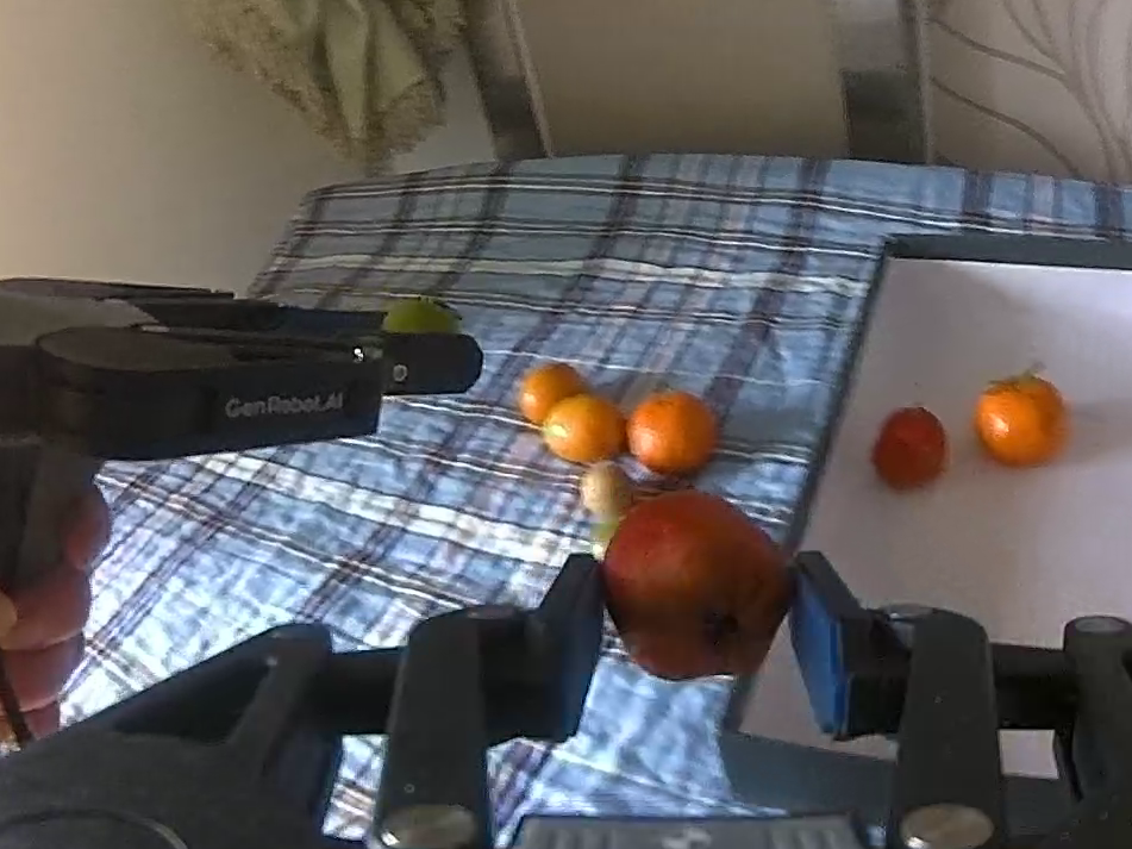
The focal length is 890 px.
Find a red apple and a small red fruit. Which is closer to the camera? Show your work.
Red apple: pixel (695, 586), depth ≈ 13.2 cm
Small red fruit: pixel (910, 445), depth ≈ 34.2 cm
Compare the depths: 13.2 < 34.2
Closer: red apple
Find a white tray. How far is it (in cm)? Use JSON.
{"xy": [1094, 294], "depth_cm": 42.0}
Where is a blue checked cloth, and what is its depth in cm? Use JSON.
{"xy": [392, 509], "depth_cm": 40.5}
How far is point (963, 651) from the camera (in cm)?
8.5
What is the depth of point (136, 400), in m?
0.158
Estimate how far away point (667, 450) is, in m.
0.382
